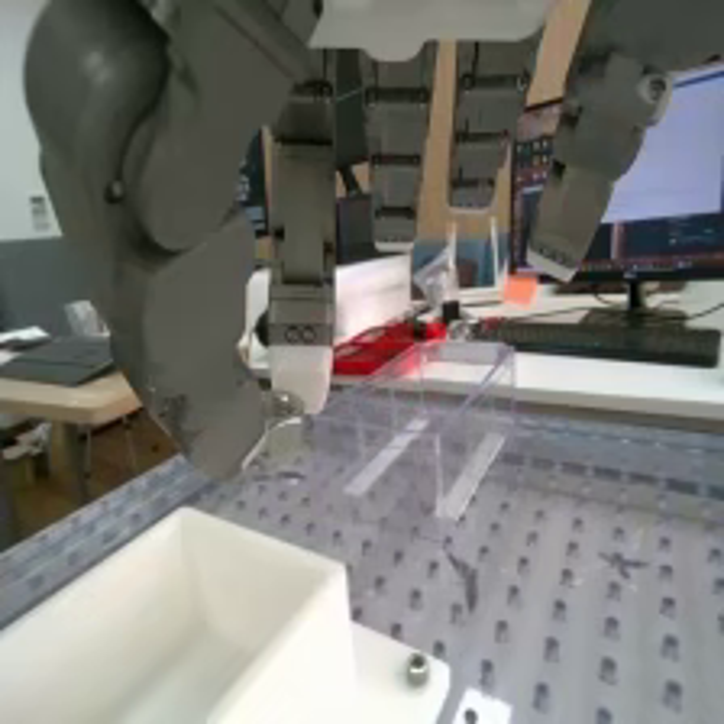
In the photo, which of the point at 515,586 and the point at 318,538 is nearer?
the point at 515,586

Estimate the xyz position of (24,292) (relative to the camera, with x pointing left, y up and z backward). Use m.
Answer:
(1.666, 0.250, -2.137)

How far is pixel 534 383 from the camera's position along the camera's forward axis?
0.741 meters

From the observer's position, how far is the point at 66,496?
232.3 centimetres

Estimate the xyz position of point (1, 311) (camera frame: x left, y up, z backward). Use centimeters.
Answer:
(173.3, 17.5, -208.6)

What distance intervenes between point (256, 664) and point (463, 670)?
0.106m

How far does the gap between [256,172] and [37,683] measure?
189.2cm

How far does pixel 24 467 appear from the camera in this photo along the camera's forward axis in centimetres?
257.1

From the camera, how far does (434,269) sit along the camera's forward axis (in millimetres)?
1210

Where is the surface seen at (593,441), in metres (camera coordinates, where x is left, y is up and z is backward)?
(-0.201, -0.054, -0.391)

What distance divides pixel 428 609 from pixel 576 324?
2.781ft

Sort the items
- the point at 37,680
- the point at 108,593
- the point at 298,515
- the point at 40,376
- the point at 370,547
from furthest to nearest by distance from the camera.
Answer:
the point at 40,376, the point at 298,515, the point at 370,547, the point at 108,593, the point at 37,680

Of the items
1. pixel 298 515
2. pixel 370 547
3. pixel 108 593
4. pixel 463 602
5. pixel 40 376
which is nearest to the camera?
pixel 108 593

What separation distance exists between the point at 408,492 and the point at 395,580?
0.051 meters

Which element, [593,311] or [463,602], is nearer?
[463,602]

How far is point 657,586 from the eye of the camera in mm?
239

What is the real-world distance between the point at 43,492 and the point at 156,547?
2.776m

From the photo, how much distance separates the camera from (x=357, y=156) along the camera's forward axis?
4.499 feet

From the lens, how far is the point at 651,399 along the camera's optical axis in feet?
2.078

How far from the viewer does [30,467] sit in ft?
8.471

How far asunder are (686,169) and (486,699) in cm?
97.0

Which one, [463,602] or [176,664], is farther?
[463,602]

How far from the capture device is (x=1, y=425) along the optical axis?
2.842 m
